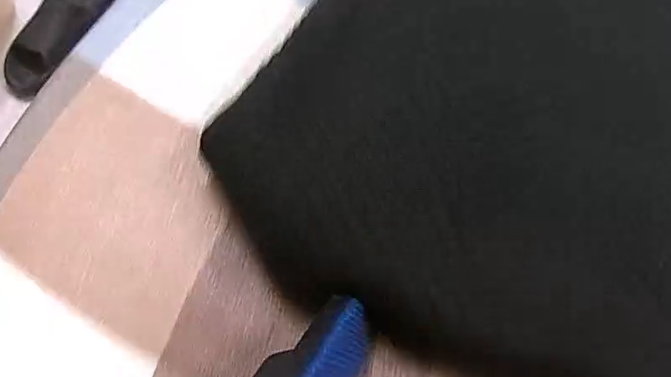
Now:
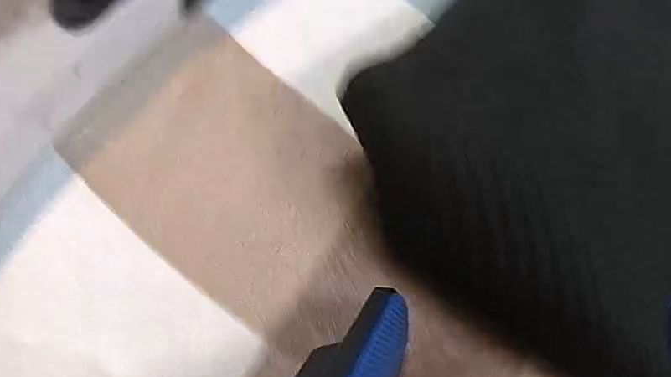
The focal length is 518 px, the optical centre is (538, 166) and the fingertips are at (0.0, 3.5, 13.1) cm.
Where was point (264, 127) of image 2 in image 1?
[140, 156]
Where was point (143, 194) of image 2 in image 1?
[36, 240]
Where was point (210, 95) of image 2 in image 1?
[86, 133]
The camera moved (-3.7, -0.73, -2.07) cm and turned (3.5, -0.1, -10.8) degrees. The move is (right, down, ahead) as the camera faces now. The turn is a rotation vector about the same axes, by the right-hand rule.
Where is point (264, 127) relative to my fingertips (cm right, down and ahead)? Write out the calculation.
Same point in image 1: (140, 156)
Lens distortion: too large to triangulate
Depth ≈ 15.2 cm
Right of the camera ≈ -8.9 cm
Down from the camera ≈ -1.3 cm
From the fingertips = (right, down, depth) − fingertips = (-8.9, -1.3, 15.2) − (0.0, 3.5, 13.1) = (-8.9, -4.8, 2.1) cm
Between the fingers? no
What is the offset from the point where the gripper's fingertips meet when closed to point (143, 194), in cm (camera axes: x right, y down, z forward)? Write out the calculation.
Same point in image 1: (36, 240)
Lens distortion: too large to triangulate
Depth ≈ 11.7 cm
Right of the camera ≈ -11.4 cm
Down from the camera ≈ 0.8 cm
From the fingertips = (right, down, depth) − fingertips = (-11.4, 0.8, 11.7) − (0.0, 3.5, 13.1) = (-11.4, -2.7, -1.4) cm
Between the fingers? no
